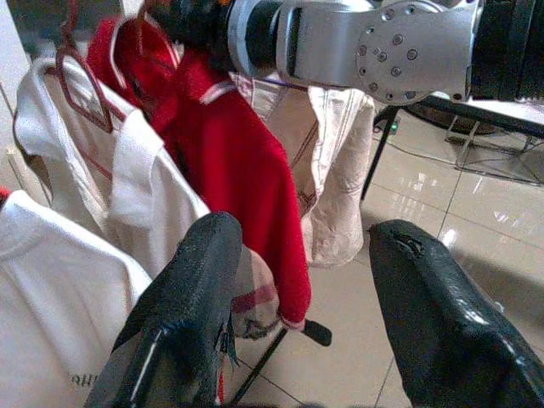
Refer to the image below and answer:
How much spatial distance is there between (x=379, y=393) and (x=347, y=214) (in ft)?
1.635

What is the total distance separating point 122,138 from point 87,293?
121 mm

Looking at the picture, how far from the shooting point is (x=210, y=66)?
0.952ft

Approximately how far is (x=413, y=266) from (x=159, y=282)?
0.053 metres

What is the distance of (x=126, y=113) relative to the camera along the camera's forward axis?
0.286 metres

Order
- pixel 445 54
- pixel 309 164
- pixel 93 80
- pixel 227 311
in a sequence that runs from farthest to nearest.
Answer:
1. pixel 309 164
2. pixel 93 80
3. pixel 445 54
4. pixel 227 311

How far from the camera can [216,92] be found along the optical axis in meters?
0.289

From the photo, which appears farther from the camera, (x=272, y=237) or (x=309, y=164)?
(x=309, y=164)

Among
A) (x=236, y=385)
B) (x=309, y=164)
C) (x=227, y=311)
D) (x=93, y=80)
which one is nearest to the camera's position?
(x=227, y=311)

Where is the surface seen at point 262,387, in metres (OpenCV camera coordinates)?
(-0.029, 0.449, 0.853)

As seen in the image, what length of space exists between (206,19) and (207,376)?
0.269m

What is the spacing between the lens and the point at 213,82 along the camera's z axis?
287mm

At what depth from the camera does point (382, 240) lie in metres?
0.091

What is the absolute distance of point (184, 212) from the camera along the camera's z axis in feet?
0.903

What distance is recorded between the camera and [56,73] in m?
0.284

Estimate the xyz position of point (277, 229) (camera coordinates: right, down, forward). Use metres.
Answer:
(0.003, 0.022, 0.320)

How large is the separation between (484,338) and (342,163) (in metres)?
0.596

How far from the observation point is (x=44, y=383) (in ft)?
1.028

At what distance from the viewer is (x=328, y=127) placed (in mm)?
519

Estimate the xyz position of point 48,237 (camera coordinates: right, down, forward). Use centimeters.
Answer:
(-15.2, 2.1, 23.2)

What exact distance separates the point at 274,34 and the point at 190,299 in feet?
0.728

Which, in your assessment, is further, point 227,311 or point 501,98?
point 501,98

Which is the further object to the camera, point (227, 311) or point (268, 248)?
point (268, 248)
